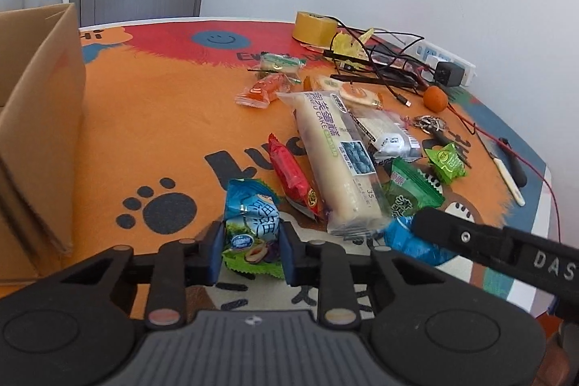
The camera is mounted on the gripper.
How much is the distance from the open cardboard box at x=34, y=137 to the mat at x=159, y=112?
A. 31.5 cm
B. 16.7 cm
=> B
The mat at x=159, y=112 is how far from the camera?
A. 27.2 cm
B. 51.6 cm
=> A
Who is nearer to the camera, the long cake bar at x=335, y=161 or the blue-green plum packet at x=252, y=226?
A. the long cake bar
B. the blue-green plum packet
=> B
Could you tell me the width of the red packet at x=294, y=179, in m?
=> 0.018 m
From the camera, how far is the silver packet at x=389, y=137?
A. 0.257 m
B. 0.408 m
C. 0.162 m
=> A
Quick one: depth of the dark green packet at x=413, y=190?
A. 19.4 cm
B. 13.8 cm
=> A
